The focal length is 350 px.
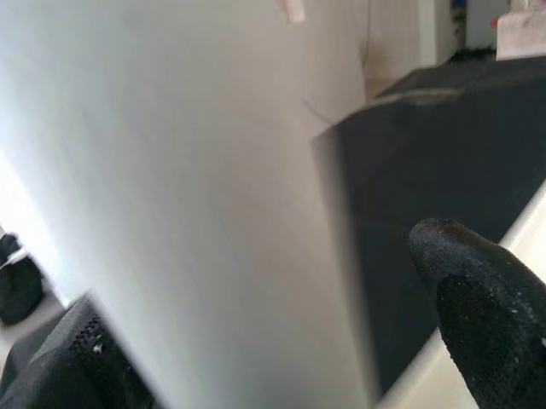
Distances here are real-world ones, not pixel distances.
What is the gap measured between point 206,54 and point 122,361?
5.8 cm

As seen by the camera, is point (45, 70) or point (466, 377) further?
point (466, 377)

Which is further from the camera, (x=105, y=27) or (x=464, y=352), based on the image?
(x=464, y=352)

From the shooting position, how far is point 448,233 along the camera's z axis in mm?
81

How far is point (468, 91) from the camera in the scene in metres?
0.903

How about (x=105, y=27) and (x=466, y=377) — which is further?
(x=466, y=377)

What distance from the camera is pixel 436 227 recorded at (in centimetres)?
8.5

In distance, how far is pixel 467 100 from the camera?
2.850 ft

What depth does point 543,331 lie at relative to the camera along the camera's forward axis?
6.0cm

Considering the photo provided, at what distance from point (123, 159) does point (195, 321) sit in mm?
31

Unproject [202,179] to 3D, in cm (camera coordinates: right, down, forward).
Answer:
(-1.1, -0.4, 5.7)

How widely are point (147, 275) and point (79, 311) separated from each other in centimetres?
1.8

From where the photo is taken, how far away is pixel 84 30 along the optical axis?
5.1cm

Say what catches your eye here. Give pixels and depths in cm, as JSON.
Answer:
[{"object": "leg", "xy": [187, 195], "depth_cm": 5.6}]

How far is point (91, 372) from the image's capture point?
62mm

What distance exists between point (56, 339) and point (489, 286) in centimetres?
8.1

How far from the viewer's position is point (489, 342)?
65 mm

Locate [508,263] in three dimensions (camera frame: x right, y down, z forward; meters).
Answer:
(0.046, 0.012, 0.067)
